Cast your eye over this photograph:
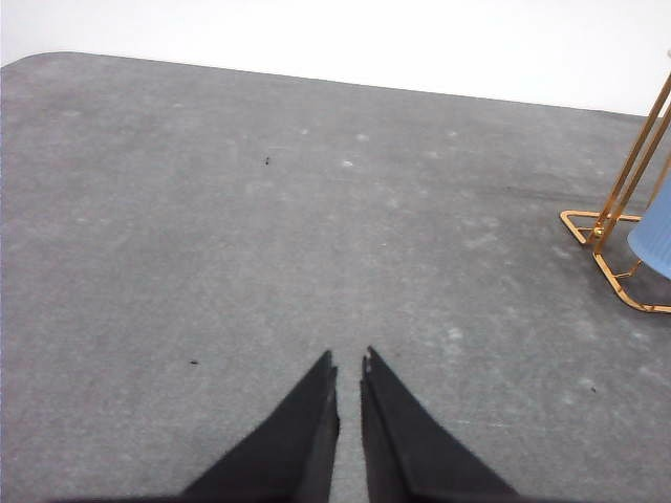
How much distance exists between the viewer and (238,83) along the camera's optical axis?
2.100 feet

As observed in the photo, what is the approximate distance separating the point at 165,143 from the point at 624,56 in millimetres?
623

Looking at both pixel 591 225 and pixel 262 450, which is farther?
pixel 591 225

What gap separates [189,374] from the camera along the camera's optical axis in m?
0.24

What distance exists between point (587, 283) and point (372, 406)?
12.13 inches

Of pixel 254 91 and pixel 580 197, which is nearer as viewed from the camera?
pixel 580 197

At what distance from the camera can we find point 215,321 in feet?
0.91

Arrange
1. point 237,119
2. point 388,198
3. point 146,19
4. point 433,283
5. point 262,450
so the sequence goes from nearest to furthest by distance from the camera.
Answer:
point 262,450 → point 433,283 → point 388,198 → point 237,119 → point 146,19

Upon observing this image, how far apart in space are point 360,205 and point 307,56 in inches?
14.40

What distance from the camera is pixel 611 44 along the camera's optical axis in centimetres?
66.2

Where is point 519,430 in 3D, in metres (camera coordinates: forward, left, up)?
(0.242, -0.086, -0.091)

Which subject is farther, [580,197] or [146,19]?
[146,19]

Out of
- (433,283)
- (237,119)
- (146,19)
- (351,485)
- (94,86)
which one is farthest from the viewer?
(146,19)

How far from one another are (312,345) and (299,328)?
0.01 meters

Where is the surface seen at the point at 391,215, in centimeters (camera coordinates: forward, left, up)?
(40.2, -3.6, 3.0)

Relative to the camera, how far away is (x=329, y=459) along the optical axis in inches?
4.11

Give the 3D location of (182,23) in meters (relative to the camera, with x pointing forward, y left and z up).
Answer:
(0.656, 0.228, 0.312)

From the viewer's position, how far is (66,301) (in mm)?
278

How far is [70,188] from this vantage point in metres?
0.38

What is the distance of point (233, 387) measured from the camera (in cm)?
24.2

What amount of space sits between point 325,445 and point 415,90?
0.67m

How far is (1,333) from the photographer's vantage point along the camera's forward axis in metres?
0.25

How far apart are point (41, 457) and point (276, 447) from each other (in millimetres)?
178
